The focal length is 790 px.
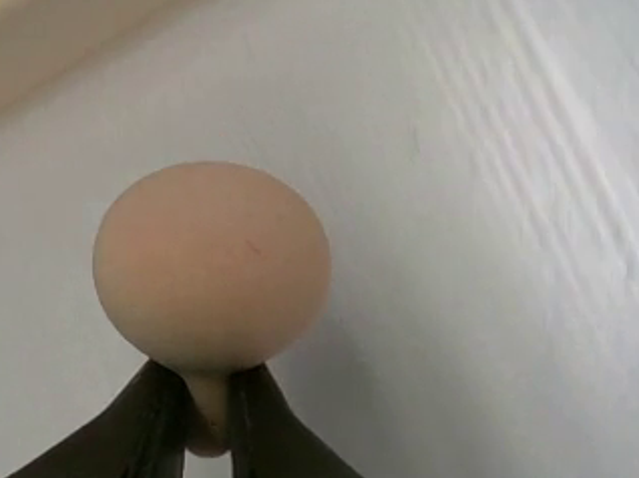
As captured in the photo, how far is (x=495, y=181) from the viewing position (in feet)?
0.883

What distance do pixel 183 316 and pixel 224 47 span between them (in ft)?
0.614

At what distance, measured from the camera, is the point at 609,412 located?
0.261 m

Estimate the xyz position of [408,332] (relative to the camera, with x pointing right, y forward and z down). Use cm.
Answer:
(3.0, 27.4, 3.2)

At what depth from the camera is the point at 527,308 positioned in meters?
0.266

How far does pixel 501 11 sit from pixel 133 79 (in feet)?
0.439

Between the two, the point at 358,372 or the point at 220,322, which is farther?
the point at 358,372

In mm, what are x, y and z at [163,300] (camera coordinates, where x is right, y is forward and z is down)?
(-24, 121, 10)

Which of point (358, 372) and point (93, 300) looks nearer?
point (358, 372)

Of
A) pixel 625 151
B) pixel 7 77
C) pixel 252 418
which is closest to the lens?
pixel 252 418

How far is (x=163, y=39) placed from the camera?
0.295 m

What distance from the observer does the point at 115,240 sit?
0.408 feet

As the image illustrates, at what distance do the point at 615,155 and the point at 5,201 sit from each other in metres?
0.226

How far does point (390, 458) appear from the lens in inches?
10.81

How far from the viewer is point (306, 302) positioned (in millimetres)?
129

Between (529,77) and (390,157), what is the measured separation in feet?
0.169

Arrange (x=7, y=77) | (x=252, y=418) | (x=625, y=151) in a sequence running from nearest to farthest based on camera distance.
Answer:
(x=252, y=418) < (x=625, y=151) < (x=7, y=77)

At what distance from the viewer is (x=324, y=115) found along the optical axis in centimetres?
28.2

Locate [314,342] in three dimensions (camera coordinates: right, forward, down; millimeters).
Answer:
(-2, 281, 37)

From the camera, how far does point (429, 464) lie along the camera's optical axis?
0.272 metres

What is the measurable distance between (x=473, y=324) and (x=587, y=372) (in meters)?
0.039

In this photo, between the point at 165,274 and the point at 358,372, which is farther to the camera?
the point at 358,372

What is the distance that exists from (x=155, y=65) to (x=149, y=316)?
0.631ft
